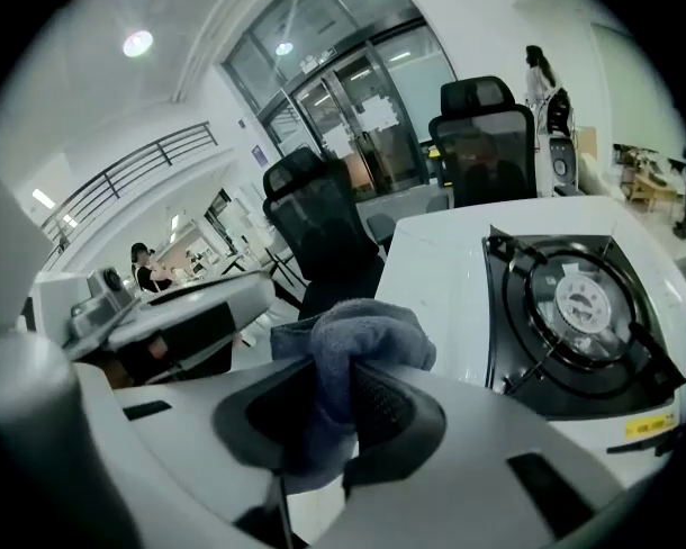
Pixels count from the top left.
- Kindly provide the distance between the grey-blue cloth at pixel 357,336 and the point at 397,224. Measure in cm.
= 46.5
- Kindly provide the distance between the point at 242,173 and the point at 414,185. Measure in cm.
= 394.8
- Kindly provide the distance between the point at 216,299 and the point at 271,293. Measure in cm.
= 3.9
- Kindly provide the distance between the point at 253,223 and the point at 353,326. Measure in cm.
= 479.3
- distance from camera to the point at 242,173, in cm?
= 346.9
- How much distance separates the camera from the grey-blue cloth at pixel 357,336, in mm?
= 97
